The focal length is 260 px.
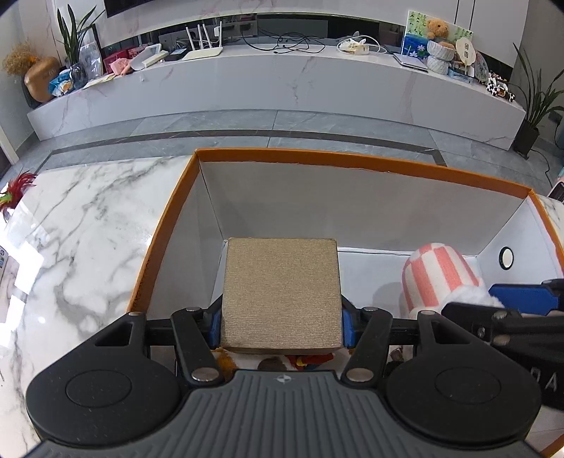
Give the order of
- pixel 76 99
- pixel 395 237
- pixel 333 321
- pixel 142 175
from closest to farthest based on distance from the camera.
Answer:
pixel 333 321
pixel 395 237
pixel 142 175
pixel 76 99

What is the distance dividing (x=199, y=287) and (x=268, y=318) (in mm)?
101

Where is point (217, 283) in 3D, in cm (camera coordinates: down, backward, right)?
(4.4, -23.5, -6.1)

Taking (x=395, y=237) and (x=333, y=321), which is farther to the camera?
(x=395, y=237)

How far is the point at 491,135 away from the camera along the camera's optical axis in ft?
3.429

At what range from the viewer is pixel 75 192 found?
0.330m

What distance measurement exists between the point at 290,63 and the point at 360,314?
1193 mm

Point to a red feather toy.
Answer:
[18, 190]

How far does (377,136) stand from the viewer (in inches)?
41.80

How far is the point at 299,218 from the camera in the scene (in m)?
0.219

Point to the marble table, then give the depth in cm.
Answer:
(88, 229), 28.3 cm

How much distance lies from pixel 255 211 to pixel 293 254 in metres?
0.093

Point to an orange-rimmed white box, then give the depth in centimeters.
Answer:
(317, 155), 16.8 centimeters

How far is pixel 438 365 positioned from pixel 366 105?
1.293m

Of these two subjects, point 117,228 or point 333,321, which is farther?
point 117,228

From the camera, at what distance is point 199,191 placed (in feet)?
0.608

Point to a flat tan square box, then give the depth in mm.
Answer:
[282,292], 122 mm

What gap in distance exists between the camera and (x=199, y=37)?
1030mm

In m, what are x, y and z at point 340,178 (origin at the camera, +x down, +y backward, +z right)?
(-0.041, -0.180, 0.040)

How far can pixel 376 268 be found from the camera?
241 millimetres

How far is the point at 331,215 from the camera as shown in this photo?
0.695ft
